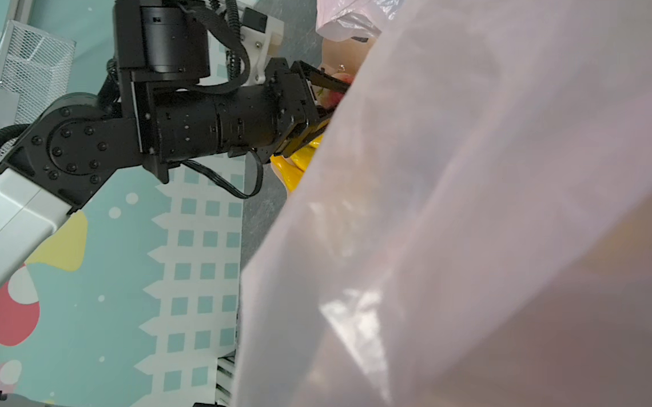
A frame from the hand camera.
1. Along the viewing direction, how far away is the surface at (x=289, y=116)? Roughly is fine. Spell it out.
thirty-four centimetres
2. Please report the distance between the lens and the surface at (x=263, y=68). Roughly is fine. Spell it out.
thirty-eight centimetres
3. the surface at (x=76, y=34) vs the surface at (x=36, y=46), which is further away
the surface at (x=76, y=34)
